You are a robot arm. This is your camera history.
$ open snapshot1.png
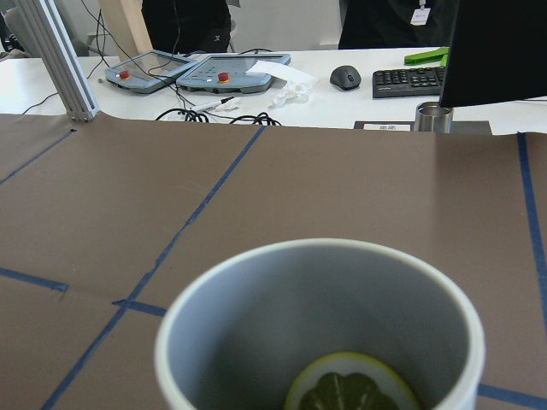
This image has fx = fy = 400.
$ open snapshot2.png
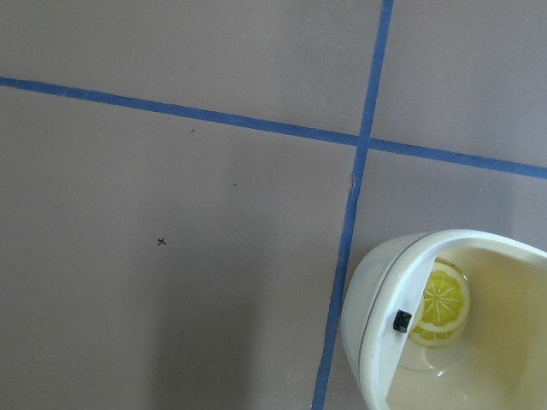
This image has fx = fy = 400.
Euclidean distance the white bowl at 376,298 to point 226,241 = 6.7in.
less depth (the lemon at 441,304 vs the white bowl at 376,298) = The white bowl.
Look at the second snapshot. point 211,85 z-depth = 14.8in.
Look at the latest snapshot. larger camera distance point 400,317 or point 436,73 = Point 436,73.
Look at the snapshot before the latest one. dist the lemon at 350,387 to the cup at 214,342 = 1.8in.
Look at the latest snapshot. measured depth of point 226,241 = 14.4in.
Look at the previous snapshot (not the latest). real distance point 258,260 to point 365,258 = 1.3in.
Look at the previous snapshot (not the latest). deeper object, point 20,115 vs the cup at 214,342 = Point 20,115.
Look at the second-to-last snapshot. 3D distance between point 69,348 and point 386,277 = 14.9in.
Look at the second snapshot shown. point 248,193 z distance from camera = 14.5in.
